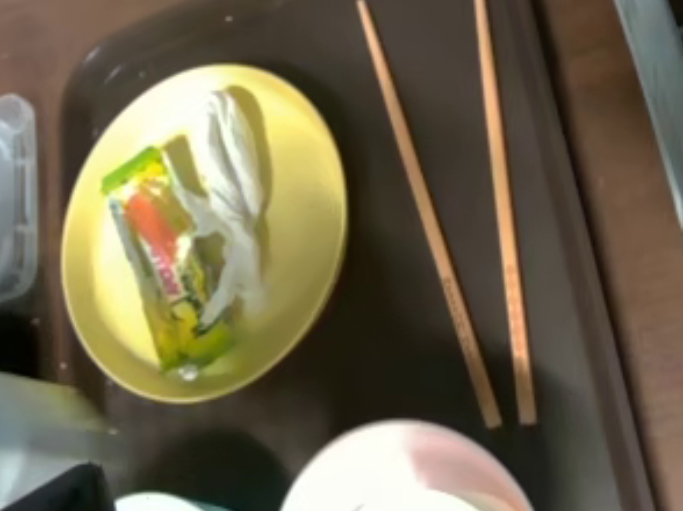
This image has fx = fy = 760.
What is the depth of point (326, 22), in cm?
42.3
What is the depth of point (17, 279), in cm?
46.8
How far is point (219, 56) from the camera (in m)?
0.447
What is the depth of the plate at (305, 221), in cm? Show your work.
Real size ~ 18.2 cm
Edges: (204, 68), (204, 398)
Apparent size = 398 - 68 = 330 px
Distance = focal length * real size / apparent size = 760 * 18.2 / 330 = 41.9 cm
